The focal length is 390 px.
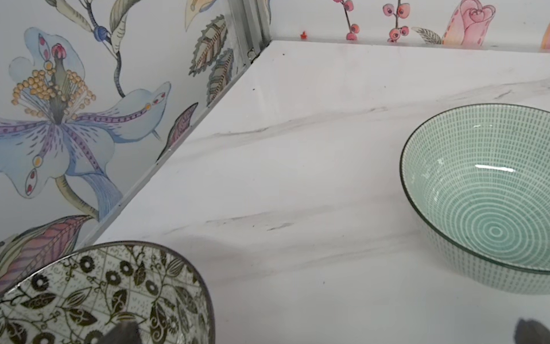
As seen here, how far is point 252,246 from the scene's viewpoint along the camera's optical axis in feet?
0.858

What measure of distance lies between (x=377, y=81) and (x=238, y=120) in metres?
0.141

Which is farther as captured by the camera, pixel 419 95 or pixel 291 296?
pixel 419 95

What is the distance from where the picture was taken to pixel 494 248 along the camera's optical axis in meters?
0.206

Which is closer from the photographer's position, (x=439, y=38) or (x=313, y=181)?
(x=313, y=181)

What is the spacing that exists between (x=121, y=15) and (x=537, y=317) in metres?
0.381

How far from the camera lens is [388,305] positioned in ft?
0.698

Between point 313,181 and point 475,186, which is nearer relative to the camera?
point 475,186

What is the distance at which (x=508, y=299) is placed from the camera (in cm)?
19.9

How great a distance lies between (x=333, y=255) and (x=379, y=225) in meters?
0.036

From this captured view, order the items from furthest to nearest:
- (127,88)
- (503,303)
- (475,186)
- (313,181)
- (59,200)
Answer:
(127,88) > (59,200) > (313,181) > (475,186) > (503,303)

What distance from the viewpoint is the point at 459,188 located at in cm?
23.0

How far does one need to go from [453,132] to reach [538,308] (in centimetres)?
9.9

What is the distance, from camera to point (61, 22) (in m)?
0.317

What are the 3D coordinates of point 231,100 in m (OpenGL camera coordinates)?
(-0.042, 0.069, -0.398)

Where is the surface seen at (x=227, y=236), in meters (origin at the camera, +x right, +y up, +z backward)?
(-0.030, -0.039, -0.271)

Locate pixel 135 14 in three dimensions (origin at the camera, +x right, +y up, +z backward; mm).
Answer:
(-130, 141, -377)

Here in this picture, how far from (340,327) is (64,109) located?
10.54 inches

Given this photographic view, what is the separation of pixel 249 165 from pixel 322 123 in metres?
0.073

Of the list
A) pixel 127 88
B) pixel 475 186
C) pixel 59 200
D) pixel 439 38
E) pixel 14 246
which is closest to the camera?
pixel 475 186

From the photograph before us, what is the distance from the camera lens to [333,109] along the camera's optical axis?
0.352 metres

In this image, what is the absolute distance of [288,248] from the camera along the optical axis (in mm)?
254

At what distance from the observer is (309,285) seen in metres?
0.233
